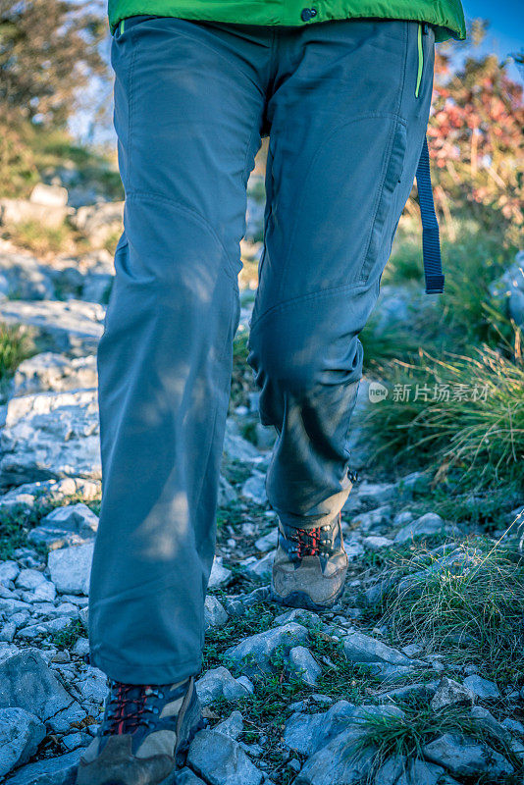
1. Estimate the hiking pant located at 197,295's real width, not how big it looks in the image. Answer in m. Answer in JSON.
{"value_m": 0.353}
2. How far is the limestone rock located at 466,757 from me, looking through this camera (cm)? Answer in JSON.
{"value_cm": 124.7}
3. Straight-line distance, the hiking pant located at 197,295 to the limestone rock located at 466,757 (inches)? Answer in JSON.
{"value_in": 27.2}
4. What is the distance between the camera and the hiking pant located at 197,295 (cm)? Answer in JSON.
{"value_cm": 125.3}
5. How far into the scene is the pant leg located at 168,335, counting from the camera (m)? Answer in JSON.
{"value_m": 1.235}
